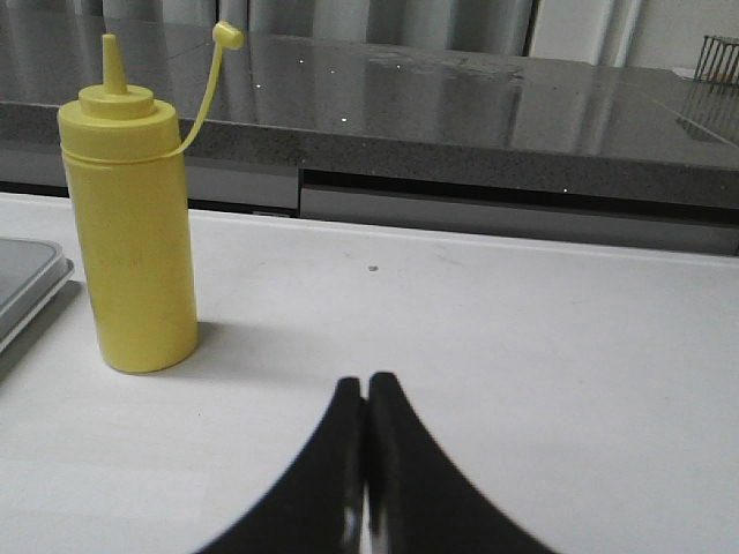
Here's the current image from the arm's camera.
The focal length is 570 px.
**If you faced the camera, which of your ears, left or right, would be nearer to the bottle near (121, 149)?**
Right

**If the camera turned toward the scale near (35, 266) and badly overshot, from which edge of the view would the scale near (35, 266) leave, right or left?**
Right

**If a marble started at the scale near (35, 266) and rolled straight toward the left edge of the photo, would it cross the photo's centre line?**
No

